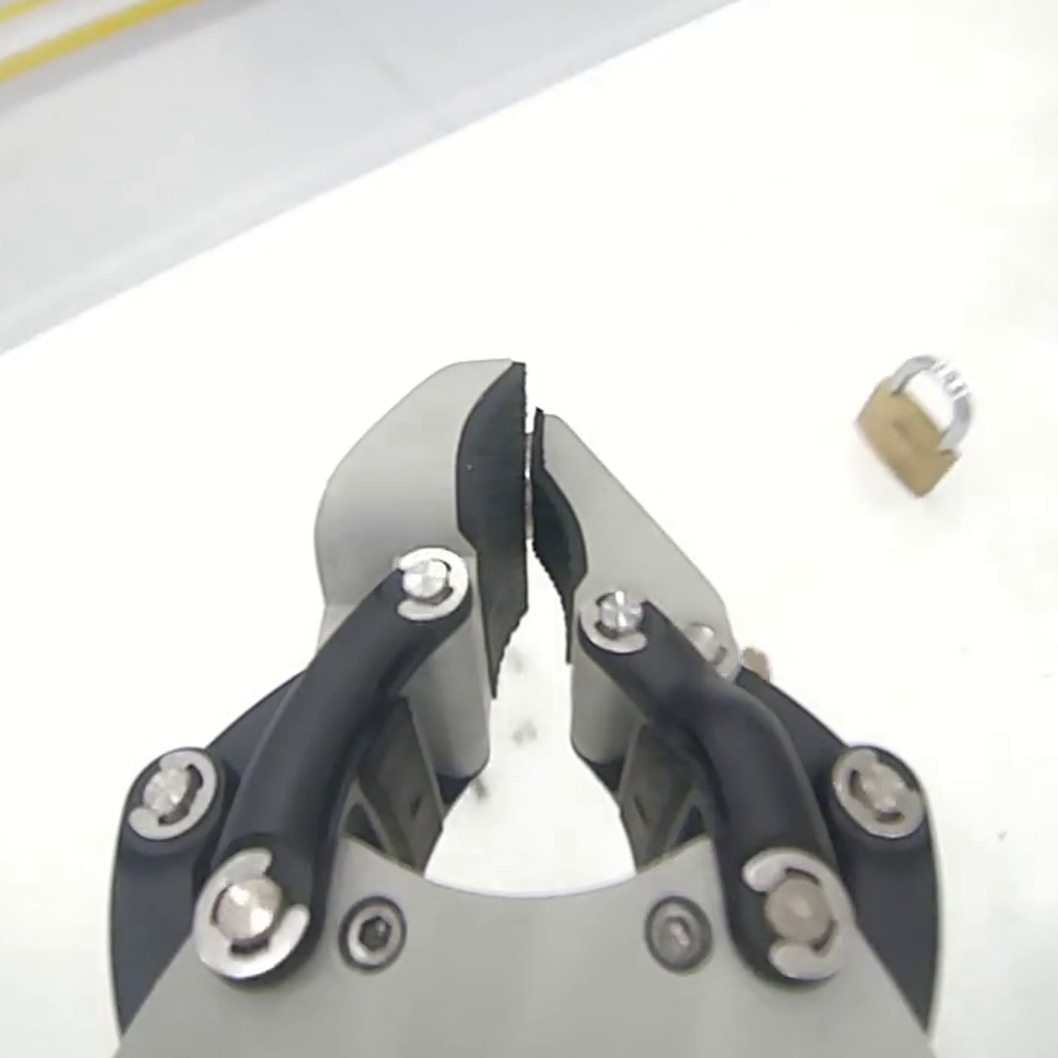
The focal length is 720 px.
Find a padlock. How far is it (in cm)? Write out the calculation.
Position in the image: (917, 429)
Edge pixels: (882, 379), (958, 456)
Size in pixels = sqrt((958 - 882)^2 + (456 - 379)^2) = 108 px
Physical size ≈ 4.3 cm
Distance from the camera = focal length * physical size / size in pixels = 720 * 4.3 / 108 = 28.7 cm
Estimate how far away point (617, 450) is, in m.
0.336
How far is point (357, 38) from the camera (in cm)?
155.3
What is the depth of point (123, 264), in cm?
127.6
